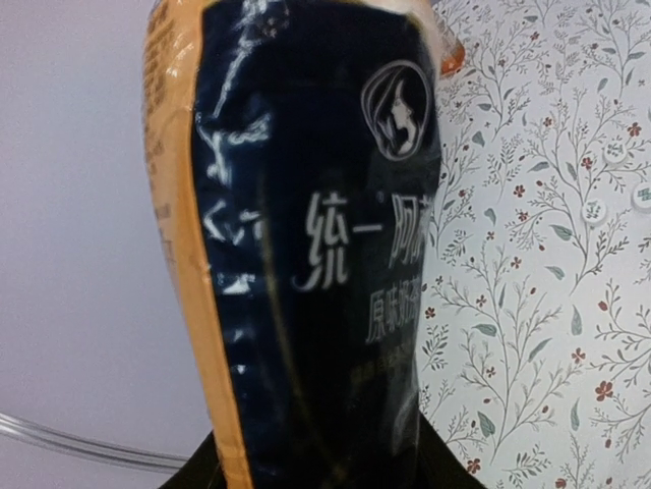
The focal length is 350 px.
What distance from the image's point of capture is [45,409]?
44.7 centimetres

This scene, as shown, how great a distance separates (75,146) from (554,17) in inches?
32.95

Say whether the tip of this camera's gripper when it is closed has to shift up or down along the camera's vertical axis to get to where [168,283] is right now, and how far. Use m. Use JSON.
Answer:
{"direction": "down", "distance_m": 0.028}

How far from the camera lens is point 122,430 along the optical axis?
52.4cm

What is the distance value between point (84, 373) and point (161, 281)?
0.23 m

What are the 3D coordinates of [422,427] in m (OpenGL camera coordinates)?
(0.025, -0.047, -0.076)

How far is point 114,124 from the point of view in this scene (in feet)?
1.76

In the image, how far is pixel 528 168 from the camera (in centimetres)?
38.0

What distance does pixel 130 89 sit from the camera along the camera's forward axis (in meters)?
0.55

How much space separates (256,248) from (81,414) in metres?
0.70

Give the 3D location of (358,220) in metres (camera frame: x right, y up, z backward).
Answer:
(0.005, 0.003, -0.051)

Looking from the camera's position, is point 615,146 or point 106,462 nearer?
point 615,146

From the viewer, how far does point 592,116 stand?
31.3 cm

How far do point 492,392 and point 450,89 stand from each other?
0.49m

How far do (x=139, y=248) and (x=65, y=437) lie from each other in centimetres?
40.1

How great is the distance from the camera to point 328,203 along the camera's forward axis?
48 millimetres

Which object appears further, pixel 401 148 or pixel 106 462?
pixel 106 462

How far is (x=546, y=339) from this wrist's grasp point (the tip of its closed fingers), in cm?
31.3

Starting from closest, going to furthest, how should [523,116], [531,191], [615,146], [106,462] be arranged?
[615,146], [531,191], [523,116], [106,462]

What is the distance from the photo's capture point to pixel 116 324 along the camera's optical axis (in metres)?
0.54

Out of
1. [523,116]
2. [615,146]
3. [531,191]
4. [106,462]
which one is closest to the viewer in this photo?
[615,146]

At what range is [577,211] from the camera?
310 millimetres

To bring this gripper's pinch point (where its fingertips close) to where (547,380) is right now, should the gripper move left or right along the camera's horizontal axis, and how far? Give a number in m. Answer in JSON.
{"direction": "right", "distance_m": 0.227}

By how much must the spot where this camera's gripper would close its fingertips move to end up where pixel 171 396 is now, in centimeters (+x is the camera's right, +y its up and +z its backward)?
(-29.2, -25.1, -48.8)

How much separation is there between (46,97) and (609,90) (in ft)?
2.88

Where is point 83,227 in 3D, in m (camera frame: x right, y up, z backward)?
(-0.418, 0.022, -0.510)
